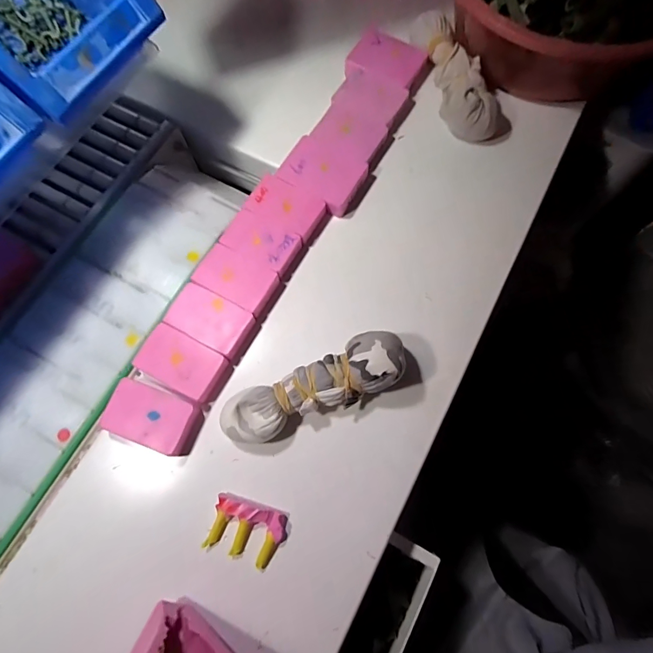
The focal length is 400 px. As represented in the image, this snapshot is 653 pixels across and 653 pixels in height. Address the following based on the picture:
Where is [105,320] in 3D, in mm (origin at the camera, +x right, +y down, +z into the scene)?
(-203, -5, 367)

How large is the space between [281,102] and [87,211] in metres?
0.241

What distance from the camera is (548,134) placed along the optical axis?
425 mm

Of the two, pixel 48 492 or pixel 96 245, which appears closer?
pixel 48 492

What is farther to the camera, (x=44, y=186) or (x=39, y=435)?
(x=44, y=186)

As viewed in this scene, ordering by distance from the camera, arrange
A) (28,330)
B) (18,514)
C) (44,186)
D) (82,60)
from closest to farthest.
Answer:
(82,60) → (18,514) → (28,330) → (44,186)

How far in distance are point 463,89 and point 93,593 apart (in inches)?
24.37

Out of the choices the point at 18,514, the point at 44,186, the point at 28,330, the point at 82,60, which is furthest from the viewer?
the point at 44,186

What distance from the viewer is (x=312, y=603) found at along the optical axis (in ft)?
1.004

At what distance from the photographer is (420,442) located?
33.4 centimetres

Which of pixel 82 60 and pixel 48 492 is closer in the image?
pixel 82 60

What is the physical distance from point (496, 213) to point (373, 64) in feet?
0.709

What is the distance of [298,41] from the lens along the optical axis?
0.482m

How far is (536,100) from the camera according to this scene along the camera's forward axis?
0.441 metres

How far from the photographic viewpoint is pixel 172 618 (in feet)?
0.919

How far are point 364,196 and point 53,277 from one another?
0.316 meters

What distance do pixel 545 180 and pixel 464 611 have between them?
44.7 cm

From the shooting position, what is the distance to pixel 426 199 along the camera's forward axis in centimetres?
41.1

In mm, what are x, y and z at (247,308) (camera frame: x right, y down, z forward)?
(-71, -16, 360)

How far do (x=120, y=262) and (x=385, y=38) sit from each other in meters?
0.383

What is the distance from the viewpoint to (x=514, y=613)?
0.397 meters

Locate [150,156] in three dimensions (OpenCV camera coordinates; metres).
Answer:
(-0.191, -0.185, 0.434)

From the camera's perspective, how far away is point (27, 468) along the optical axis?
332 millimetres
